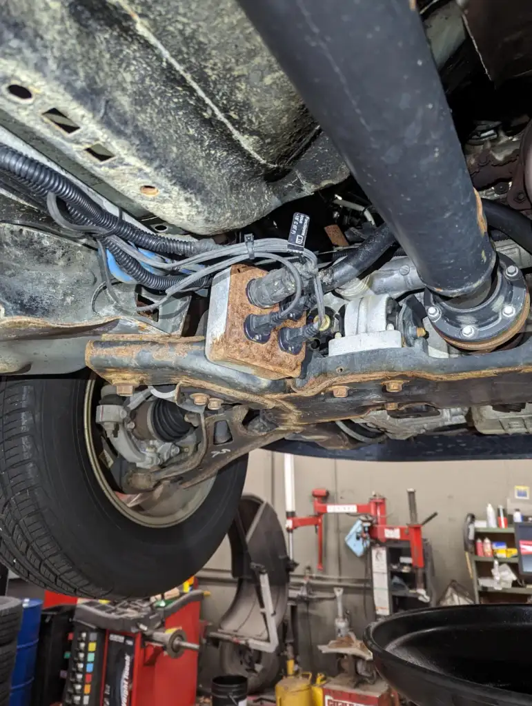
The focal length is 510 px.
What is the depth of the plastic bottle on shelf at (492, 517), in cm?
379.3
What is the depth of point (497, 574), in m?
3.56
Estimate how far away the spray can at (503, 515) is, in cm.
378.7
